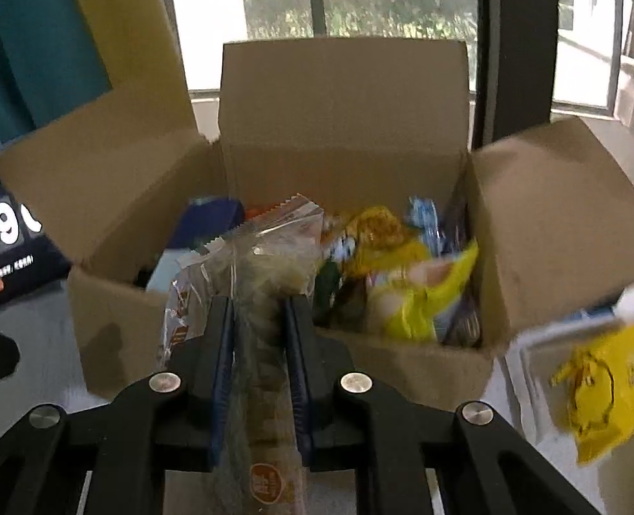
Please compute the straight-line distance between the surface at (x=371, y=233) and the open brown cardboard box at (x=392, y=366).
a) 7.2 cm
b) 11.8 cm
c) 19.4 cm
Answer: b) 11.8 cm
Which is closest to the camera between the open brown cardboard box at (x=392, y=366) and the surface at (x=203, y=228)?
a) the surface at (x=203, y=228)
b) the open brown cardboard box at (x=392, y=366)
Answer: b) the open brown cardboard box at (x=392, y=366)
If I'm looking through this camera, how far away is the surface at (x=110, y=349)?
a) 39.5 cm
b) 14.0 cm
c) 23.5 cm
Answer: c) 23.5 cm
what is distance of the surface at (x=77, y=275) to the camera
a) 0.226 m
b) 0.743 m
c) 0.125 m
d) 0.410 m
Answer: a) 0.226 m
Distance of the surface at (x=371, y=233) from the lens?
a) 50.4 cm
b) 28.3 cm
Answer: b) 28.3 cm
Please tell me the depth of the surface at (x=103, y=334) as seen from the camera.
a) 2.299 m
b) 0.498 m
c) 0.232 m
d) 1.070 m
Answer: c) 0.232 m
